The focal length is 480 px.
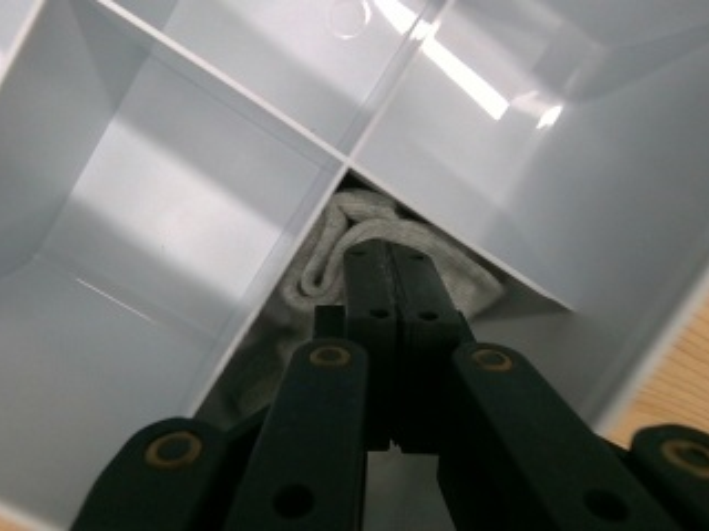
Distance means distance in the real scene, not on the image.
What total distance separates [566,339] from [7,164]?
12.9cm

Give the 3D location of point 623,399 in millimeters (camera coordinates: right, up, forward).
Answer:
(48, -24, 86)

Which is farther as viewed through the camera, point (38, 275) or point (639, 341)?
point (38, 275)

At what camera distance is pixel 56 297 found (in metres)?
0.133

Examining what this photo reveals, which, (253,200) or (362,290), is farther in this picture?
(253,200)

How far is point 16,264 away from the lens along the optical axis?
13.2cm

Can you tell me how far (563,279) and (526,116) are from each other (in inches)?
2.42

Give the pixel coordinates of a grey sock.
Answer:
[317,275]

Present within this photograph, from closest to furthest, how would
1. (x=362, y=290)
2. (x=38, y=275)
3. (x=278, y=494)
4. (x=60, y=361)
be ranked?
(x=278, y=494), (x=362, y=290), (x=60, y=361), (x=38, y=275)

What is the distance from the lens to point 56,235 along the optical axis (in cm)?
14.3

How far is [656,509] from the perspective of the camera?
0.046 meters

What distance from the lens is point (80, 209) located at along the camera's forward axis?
14.2 cm

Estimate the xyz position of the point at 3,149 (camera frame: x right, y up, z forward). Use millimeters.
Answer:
(-74, 24, 98)

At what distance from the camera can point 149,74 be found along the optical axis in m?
0.138

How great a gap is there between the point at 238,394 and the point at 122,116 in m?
0.092

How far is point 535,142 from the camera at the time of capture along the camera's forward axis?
156 mm

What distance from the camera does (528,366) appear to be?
0.070 metres

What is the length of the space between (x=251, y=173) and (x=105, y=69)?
0.154ft
